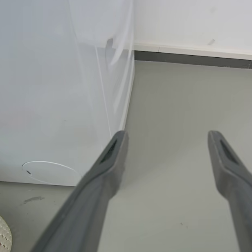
Question: From the camera's point of view, is the spot at pixel <136, 239> or the spot at pixel <200, 116> farther away?
Answer: spot at pixel <200, 116>

Question: Is it the spot at pixel <62, 38> or the wall at <222, 16> that's farther from the camera?
Answer: wall at <222, 16>

Question: What's the range from the camera to the spot at pixel <121, 126> in meters?
Answer: 0.557

